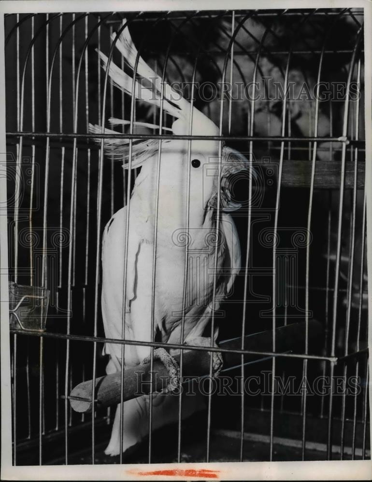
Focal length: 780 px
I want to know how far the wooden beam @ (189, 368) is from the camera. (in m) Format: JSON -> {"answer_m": 0.794}
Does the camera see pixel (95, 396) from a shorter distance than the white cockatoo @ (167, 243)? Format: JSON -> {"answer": true}
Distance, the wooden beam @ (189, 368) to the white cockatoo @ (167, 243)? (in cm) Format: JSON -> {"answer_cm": 15.5}
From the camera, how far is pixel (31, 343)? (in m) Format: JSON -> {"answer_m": 0.933}
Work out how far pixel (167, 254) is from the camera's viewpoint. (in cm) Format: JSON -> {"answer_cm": 88.2}
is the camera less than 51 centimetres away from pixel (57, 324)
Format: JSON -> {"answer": false}
